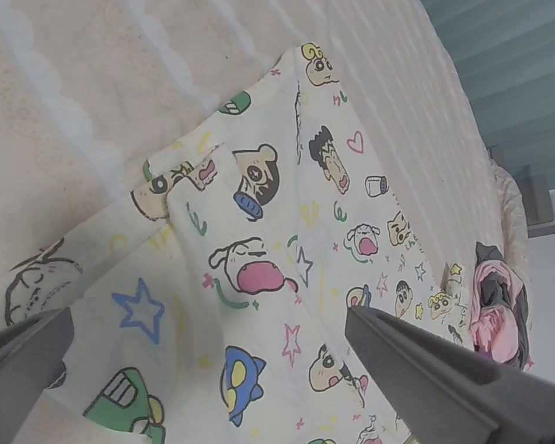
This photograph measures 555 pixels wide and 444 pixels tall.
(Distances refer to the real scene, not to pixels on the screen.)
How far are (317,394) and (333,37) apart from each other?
35.5 centimetres

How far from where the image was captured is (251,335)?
0.551ft

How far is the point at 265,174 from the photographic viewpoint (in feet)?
0.64

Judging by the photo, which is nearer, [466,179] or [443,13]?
[466,179]

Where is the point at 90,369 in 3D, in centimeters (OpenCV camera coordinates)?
(-7.1, 6.3, 10.3)

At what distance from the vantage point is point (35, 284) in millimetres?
90

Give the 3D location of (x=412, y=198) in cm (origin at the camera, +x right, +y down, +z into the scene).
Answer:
(18.7, -2.7, 41.4)

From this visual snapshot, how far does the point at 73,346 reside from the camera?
0.325 ft

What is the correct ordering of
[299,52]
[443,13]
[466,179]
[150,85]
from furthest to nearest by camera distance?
[443,13] → [466,179] → [299,52] → [150,85]

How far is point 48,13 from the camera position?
0.340 feet

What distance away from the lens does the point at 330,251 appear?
0.26m

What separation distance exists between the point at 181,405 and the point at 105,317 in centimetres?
6.0

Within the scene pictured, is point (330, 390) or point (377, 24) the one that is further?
point (377, 24)

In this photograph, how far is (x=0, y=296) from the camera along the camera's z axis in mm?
81

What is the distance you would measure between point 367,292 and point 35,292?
0.27 m

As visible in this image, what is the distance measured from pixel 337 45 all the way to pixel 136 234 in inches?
12.60

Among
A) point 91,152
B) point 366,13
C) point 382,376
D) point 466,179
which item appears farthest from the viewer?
point 466,179

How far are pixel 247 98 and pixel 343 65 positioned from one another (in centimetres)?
18.5

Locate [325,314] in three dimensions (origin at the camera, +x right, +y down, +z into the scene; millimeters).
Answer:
(38, 71, 240)

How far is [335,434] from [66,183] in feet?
0.85

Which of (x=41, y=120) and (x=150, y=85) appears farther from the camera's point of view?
(x=150, y=85)

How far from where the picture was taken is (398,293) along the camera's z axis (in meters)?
0.34

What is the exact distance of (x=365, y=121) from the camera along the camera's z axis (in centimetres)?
33.8
